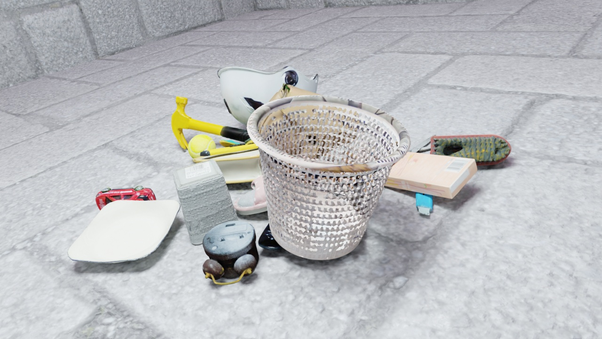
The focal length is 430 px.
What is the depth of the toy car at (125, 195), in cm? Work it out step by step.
Edge pixels: (95, 200), (152, 190)
Real span parallel to the image plane ≈ 11.5 cm
Span in pixels = √((152 - 95)² + (200 - 190)²) = 58 px
Depth = focal length · real span / span in pixels = 430 · 11.5 / 58 = 85.3 cm
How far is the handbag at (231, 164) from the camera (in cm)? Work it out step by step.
Edge pixels: (193, 162), (259, 154)
Real span parallel to the image plane ≈ 14.6 cm
Span in pixels = √((259 - 193)² + (162 - 154)²) = 66 px
Depth = focal length · real span / span in pixels = 430 · 14.6 / 66 = 95.1 cm
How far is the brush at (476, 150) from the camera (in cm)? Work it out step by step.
Edge pixels: (429, 150), (510, 150)
Real span parallel to the image plane ≈ 15.6 cm
Span in pixels = 510 - 429 = 81 px
Depth = focal length · real span / span in pixels = 430 · 15.6 / 81 = 82.8 cm
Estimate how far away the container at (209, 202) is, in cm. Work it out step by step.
Edge pixels: (178, 169), (200, 244)
Real span parallel to the image plane ≈ 13.8 cm
Span in pixels = √((200 - 178)² + (244 - 169)²) = 78 px
Depth = focal length · real span / span in pixels = 430 · 13.8 / 78 = 76.1 cm
